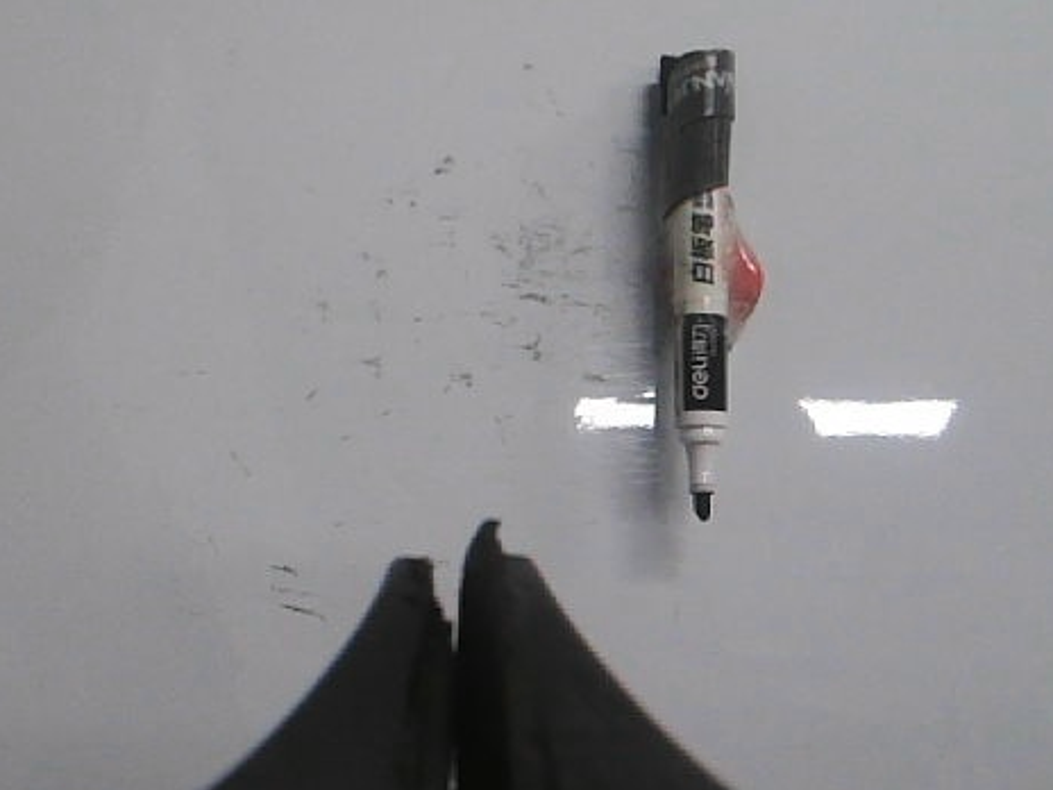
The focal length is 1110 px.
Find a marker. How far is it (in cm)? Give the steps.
Pixel: (704, 241)
Edges: (699, 50), (724, 429)
Size in the image = √((724 - 699)² + (429 - 50)²) = 380 px
Physical size ≈ 11.1 cm
Distance from the camera = focal length · physical size / size in the image = 1110 · 11.1 / 380 = 32.4 cm
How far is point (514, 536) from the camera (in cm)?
34.0
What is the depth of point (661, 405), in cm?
34.2
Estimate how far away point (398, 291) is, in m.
0.346
